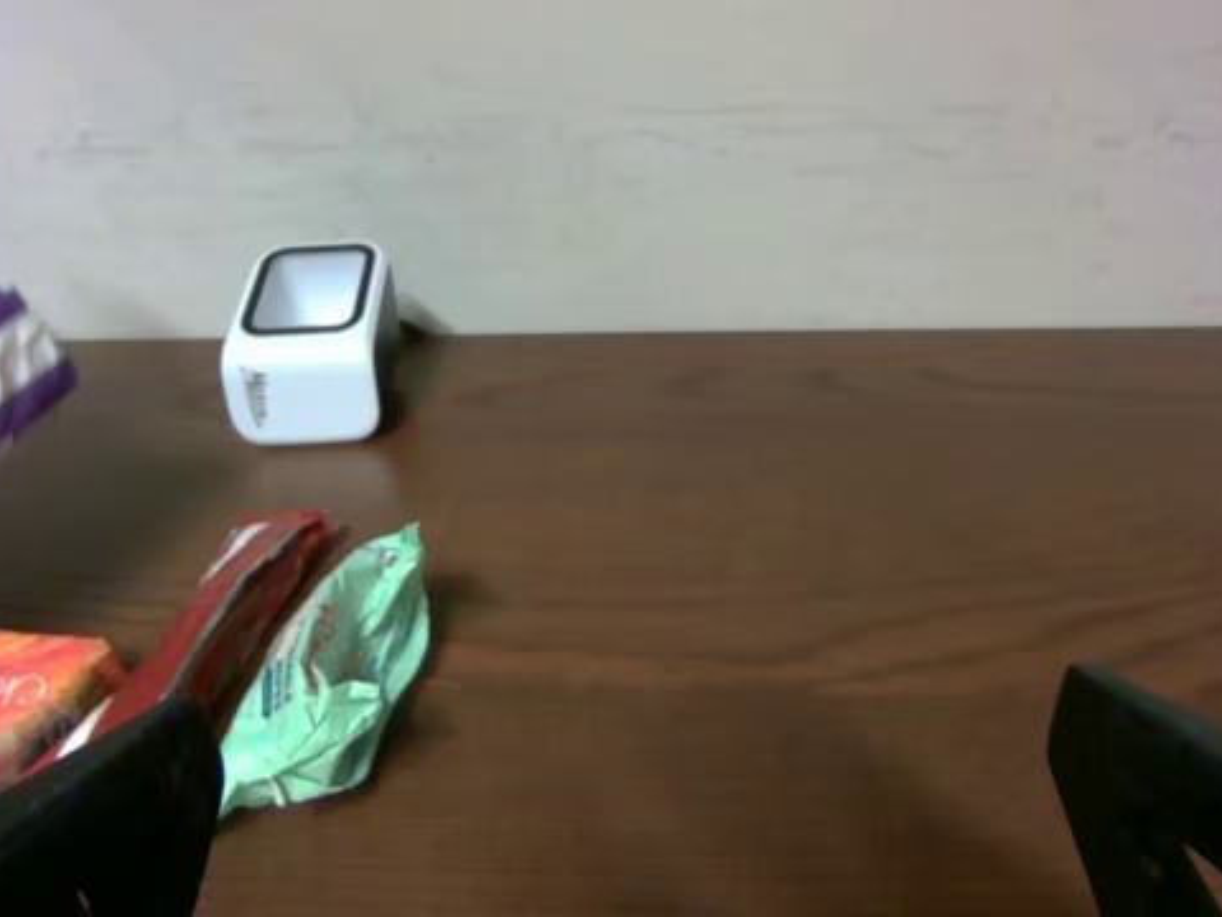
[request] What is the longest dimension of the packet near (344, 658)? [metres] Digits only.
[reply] 0.107
